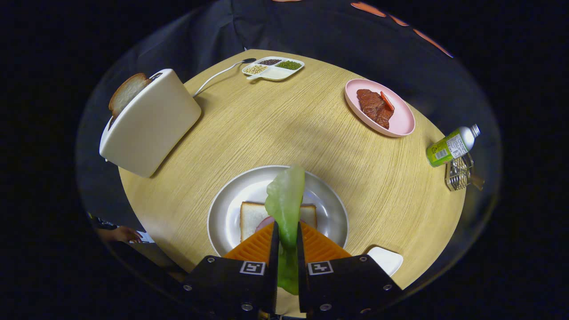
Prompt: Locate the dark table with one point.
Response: This image doesn't seem to have a dark table in it.

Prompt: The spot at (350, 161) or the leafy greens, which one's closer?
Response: It looks like the leafy greens is nearer.

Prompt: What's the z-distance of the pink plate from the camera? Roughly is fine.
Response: About 26 cm from the camera.

